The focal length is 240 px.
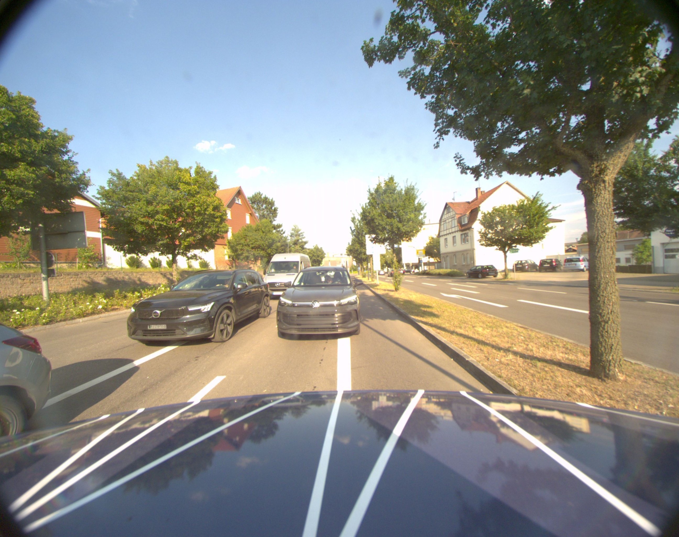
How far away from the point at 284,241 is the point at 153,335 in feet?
126

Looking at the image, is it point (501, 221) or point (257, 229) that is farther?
point (257, 229)

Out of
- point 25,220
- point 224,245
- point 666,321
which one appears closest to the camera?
point 666,321

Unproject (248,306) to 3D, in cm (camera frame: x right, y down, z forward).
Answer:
(-251, 95, 648)

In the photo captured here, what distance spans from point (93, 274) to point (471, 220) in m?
40.7

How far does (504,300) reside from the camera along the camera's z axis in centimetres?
1057

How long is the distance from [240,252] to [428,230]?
6211 cm

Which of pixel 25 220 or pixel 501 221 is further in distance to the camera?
pixel 501 221

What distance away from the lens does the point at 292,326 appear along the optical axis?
15.1 feet

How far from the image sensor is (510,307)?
8836mm

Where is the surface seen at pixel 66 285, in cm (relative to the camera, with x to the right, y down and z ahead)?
(-1840, 96, 1601)

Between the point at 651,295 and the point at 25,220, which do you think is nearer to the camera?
the point at 25,220

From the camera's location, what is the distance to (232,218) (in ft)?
116

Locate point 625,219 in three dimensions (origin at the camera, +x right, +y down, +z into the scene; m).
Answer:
(14.93, -2.72, 12.49)

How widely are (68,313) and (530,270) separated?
38.2 meters

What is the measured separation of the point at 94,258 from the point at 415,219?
2540cm

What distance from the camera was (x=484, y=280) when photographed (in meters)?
24.2

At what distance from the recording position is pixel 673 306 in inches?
321

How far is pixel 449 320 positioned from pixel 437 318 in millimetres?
451

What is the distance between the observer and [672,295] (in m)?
10.4

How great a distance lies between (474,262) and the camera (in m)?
33.0

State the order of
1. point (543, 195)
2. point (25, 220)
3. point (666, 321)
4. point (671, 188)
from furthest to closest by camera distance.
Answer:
point (543, 195) > point (671, 188) > point (25, 220) > point (666, 321)

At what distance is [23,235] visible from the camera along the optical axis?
891 centimetres
